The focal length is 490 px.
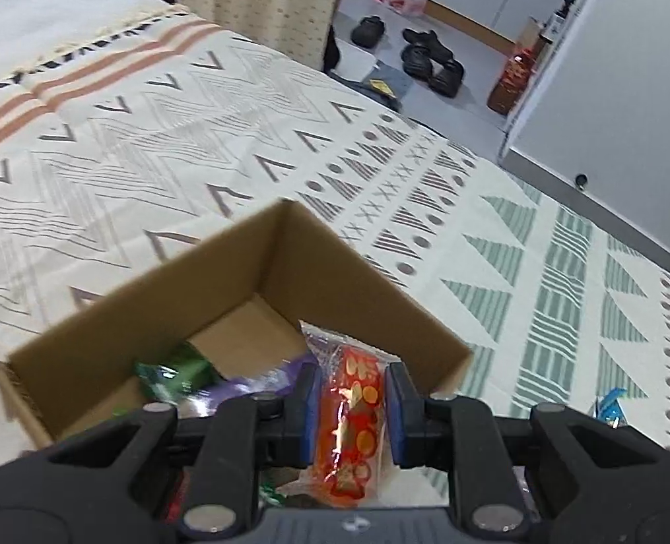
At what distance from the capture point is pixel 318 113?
57.3 cm

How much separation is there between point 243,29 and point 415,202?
516 millimetres

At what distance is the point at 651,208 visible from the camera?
1.37m

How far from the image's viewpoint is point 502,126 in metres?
1.70

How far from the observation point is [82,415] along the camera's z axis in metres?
0.25

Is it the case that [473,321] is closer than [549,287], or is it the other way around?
[473,321]

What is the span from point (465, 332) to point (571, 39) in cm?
126.1

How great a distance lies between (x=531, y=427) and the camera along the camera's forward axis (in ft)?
0.30

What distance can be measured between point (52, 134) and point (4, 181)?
3.13 inches

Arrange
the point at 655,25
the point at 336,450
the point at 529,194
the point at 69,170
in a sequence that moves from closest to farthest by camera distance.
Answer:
1. the point at 336,450
2. the point at 69,170
3. the point at 529,194
4. the point at 655,25

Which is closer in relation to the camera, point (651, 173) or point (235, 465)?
point (235, 465)

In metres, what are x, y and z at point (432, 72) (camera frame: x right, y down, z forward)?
(0.367, -0.757, 1.726)

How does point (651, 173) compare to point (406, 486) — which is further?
point (651, 173)

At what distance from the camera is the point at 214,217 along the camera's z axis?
403 millimetres

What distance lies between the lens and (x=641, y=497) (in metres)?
0.06

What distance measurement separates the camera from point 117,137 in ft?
1.45

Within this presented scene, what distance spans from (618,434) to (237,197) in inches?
15.37

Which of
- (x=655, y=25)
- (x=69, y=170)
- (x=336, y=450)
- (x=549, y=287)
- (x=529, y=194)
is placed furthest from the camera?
(x=655, y=25)

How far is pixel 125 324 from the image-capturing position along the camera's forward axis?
0.780ft

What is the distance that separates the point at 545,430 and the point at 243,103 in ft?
1.74

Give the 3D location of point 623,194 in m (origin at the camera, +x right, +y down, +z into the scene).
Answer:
(0.947, -0.251, 1.400)

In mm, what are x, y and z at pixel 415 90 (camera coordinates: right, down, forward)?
(289, -656, 1675)

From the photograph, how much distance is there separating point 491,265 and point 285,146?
0.820 feet
